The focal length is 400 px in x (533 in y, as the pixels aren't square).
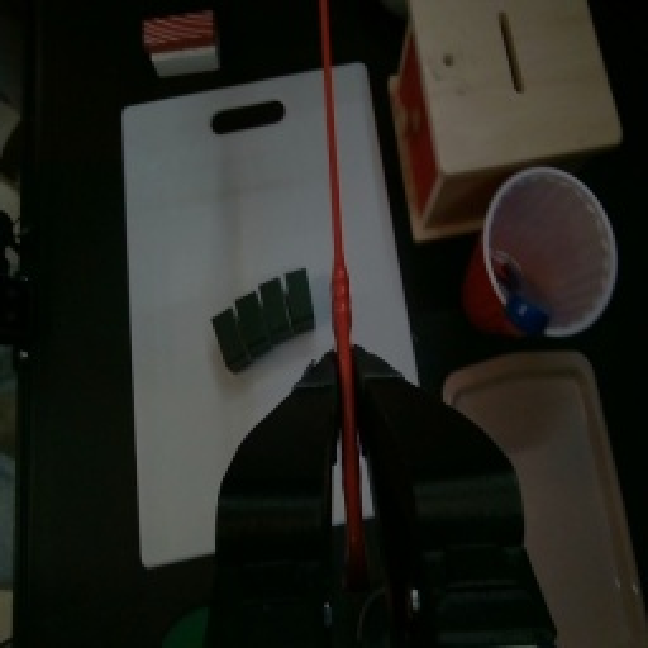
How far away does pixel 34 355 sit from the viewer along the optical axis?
393 mm

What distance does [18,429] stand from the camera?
38.1 cm

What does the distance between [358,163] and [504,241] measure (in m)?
0.16

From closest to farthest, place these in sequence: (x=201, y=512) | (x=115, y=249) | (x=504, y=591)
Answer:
1. (x=504, y=591)
2. (x=201, y=512)
3. (x=115, y=249)

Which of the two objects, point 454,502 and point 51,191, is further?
point 51,191

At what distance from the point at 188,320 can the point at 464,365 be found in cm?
27.8

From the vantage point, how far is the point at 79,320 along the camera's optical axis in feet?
1.31

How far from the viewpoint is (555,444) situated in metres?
0.38

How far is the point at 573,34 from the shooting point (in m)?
0.33

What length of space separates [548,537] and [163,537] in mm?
354

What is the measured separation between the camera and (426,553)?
7.2 centimetres

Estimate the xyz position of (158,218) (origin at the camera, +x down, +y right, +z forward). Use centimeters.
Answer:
(-8.4, -17.9, 41.8)

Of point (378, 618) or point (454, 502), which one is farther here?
point (378, 618)

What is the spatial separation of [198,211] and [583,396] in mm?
413

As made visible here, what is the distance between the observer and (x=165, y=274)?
1.337 ft

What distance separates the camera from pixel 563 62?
0.33 meters

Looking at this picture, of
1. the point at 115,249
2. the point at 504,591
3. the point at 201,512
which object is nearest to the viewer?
the point at 504,591

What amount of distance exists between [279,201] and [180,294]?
0.13 metres

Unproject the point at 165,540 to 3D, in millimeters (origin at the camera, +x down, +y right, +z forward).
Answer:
(149, -148, 362)

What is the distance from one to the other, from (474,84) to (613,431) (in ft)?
0.91

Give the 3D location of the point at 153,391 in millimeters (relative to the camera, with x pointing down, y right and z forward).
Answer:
(49, -170, 386)

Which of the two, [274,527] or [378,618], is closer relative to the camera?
[274,527]

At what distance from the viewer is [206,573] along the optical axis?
1.170 feet
